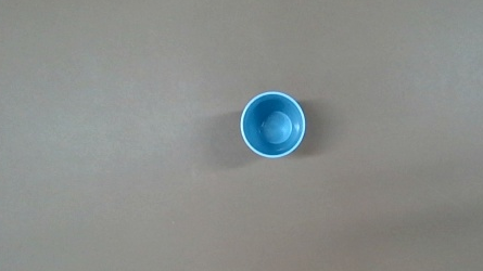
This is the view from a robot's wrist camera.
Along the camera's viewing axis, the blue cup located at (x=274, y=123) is 0.568 meters out.
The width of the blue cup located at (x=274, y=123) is 0.080 meters.
